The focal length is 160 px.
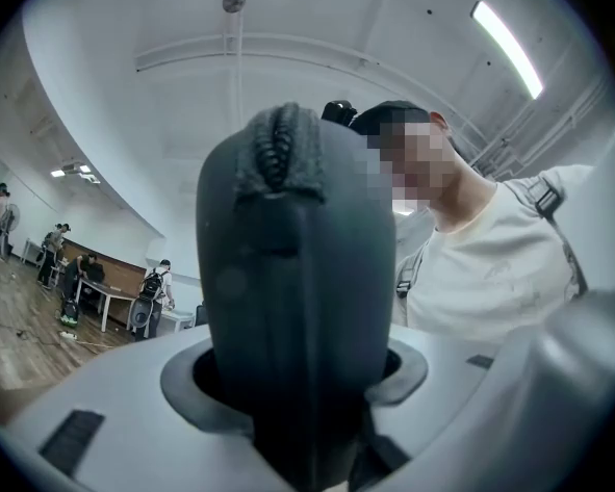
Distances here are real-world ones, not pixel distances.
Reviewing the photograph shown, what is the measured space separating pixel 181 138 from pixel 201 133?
1.453 ft

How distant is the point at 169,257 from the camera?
2.488 meters

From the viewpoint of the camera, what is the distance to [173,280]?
2.476m

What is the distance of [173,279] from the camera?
2.483 m

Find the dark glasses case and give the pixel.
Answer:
[292, 278]

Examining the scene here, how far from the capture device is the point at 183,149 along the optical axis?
79.61 inches

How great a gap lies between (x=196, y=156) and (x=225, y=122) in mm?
832

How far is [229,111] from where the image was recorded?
5.267ft

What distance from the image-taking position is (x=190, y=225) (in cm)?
284.4

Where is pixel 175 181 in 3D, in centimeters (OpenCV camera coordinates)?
(-266.8, -131.0, 242.0)

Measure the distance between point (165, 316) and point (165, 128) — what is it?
3.143 m

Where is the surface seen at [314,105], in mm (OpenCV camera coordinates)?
(124, -1801, 1600)

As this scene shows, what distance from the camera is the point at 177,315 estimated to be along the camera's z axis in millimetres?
1974

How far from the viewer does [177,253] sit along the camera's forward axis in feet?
8.451

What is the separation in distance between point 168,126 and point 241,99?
56.32 inches
